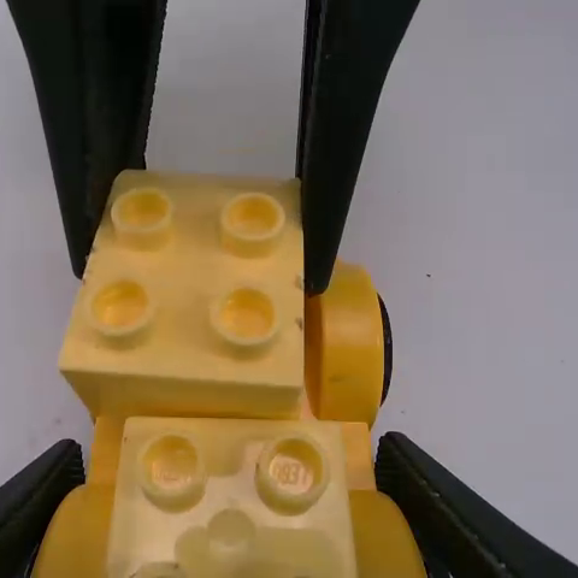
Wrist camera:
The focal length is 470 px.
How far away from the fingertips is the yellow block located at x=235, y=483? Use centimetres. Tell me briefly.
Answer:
3.2 cm.
